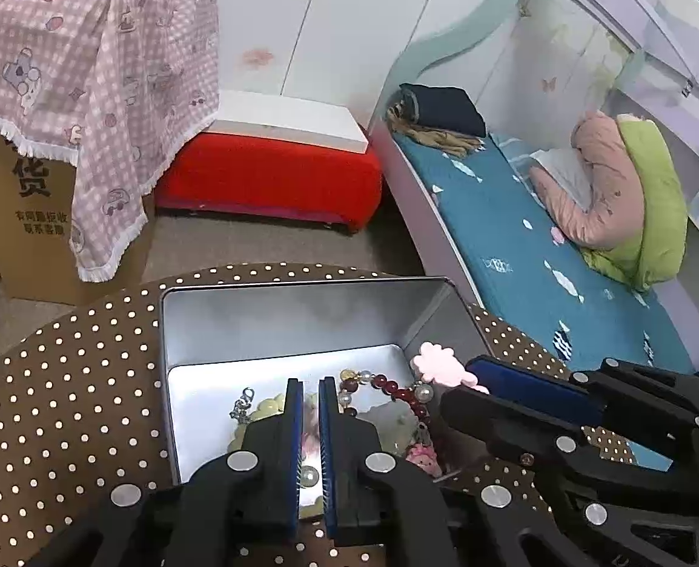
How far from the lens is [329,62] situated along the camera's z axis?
4.052 feet

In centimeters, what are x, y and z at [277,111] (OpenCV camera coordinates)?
(-23.3, -59.0, 116.9)

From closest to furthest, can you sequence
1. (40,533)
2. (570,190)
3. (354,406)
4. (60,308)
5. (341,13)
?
(40,533) < (354,406) < (60,308) < (341,13) < (570,190)

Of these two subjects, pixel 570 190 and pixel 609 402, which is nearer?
pixel 609 402

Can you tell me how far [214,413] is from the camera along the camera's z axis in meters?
0.171

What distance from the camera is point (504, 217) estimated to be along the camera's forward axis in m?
1.100

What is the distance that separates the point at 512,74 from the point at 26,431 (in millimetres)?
1812

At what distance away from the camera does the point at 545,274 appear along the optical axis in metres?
0.971

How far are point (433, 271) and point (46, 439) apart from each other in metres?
0.965

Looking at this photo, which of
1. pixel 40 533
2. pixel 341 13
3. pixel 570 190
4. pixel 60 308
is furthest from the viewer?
pixel 570 190

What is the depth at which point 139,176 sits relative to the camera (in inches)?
27.33

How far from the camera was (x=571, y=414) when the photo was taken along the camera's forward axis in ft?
0.394

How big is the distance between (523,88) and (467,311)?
1.692m

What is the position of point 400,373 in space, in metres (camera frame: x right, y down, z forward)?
(0.032, 0.055, 0.225)

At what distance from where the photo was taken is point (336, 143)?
46.17 inches

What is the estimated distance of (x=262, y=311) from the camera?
16.2 centimetres

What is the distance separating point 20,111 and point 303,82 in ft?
3.473

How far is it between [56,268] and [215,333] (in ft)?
3.047

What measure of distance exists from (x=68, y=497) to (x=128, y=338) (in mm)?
96

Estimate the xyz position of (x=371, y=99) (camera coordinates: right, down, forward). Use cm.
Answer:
(10.2, -74.3, 138.8)

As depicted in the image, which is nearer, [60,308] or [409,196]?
[60,308]

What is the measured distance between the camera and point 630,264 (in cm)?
110.2

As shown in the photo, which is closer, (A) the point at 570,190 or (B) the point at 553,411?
(B) the point at 553,411
